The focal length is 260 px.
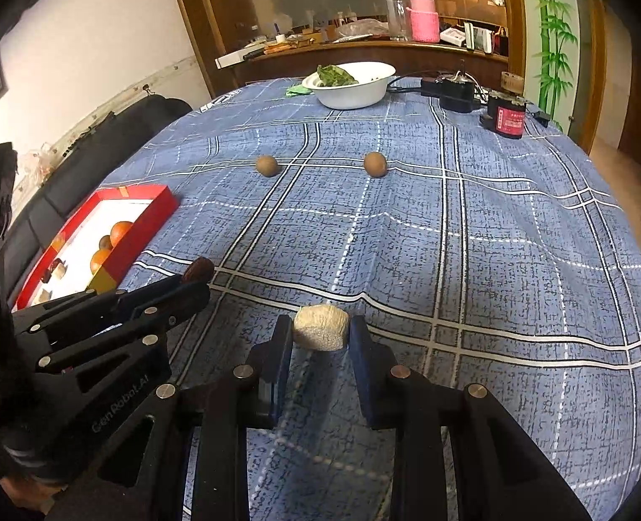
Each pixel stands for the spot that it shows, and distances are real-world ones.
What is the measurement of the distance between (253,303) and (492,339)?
0.143m

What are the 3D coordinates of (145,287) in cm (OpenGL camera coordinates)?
(-10.2, -1.6, -12.6)

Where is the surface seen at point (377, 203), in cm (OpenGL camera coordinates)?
(4.4, 4.4, -19.4)

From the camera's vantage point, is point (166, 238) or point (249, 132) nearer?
point (166, 238)

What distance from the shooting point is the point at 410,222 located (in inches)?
6.98

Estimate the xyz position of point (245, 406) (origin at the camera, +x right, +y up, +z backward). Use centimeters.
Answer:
(-2.2, -4.3, -6.4)

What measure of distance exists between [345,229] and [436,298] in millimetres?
81

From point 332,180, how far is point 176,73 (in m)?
1.651

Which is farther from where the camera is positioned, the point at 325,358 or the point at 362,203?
the point at 362,203

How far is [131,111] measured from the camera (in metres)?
0.899

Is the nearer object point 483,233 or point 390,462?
point 390,462

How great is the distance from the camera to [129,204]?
0.964 feet

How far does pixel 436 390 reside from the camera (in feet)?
0.220

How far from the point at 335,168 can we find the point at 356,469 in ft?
0.787

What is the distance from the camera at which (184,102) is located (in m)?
1.103

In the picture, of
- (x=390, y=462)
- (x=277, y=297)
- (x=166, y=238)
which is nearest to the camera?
(x=390, y=462)

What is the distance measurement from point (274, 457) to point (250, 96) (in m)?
0.647

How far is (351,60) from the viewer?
1.996ft

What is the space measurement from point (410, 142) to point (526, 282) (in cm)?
18.7

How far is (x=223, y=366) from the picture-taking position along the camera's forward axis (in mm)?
132

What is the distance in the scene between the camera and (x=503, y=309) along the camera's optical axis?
0.120m

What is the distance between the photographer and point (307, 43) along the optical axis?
692 millimetres

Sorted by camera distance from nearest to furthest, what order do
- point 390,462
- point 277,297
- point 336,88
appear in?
point 390,462
point 277,297
point 336,88
